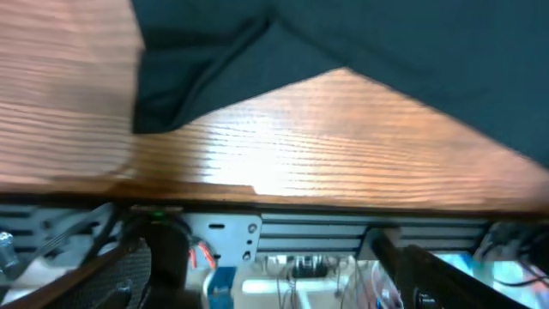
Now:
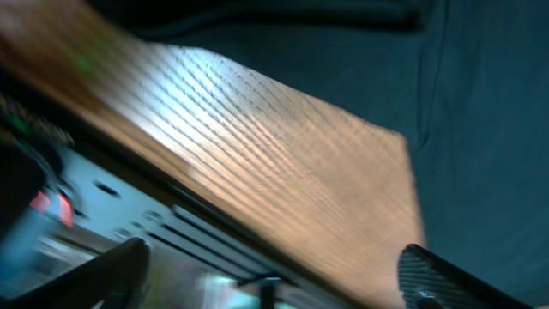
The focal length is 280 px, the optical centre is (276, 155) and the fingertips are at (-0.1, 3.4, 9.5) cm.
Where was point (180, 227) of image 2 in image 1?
[275, 229]
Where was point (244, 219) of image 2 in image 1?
[314, 200]
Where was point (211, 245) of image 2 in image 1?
[306, 231]
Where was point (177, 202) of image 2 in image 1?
[263, 211]
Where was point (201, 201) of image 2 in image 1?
[276, 205]
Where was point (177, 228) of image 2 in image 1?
[273, 231]
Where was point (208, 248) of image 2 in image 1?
[307, 235]
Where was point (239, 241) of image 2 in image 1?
[325, 215]
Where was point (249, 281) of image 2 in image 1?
[359, 247]
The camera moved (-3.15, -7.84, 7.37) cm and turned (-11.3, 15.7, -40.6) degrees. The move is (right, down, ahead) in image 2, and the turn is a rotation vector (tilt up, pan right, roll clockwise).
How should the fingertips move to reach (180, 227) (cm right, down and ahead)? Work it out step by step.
Same point in image 1: (275, 229)
Lens distortion: small
Without the rotation = (275, 229) rotated by (11.3, -15.7, 40.6) degrees = (172, 133)
Parallax in y = 133 - 227 = -94 px
Pixels from centre = 133 - 155 = -22 px
Depth = (focal length * move down - pixels from centre * move ahead) / parallax = (280 * (-7.84) - (-22) * 7.37) / (-94) = (-2195.2 - (-162.14)) / (-94) = -2033.06 / (-94) = 21.6 cm
Right of the camera = (x - centre x) * depth / focal length = (180 - 276) * 21.6 / 280 = -7.4 cm
Down from the camera = (y - centre y) * depth / focal length = (227 - 155) * 21.6 / 280 = 5.6 cm
From the fingertips = (right, down, depth) - fingertips = (-7.4, 5.6, 21.6) - (-0.1, 3.4, 9.5) = (-7.3, 2.2, 12.1) cm
If I closed now, would that point be between the fingertips? no
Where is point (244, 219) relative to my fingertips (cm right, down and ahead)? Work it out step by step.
Same point in image 1: (314, 200)
Lens distortion: small
Without the rotation = (314, 200) rotated by (11.3, -15.7, 40.6) degrees = (223, 136)
Parallax in y = 136 - 219 = -83 px
Pixels from centre = 136 - 155 = -19 px
Depth = (focal length * move down - pixels from centre * move ahead) / parallax = (280 * (-7.84) - (-19) * 7.37) / (-83) = (-2195.2 - (-140.03)) / (-83) = -2055.17 / (-83) = 24.8 cm
Right of the camera = (x - centre x) * depth / focal length = (244 - 276) * 24.8 / 280 = -2.8 cm
Down from the camera = (y - centre y) * depth / focal length = (219 - 155) * 24.8 / 280 = 5.7 cm
From the fingertips = (right, down, depth) - fingertips = (-2.8, 5.7, 24.8) - (-0.1, 3.4, 9.5) = (-2.7, 2.3, 15.3) cm
If I closed now, would that point be between the fingertips? no
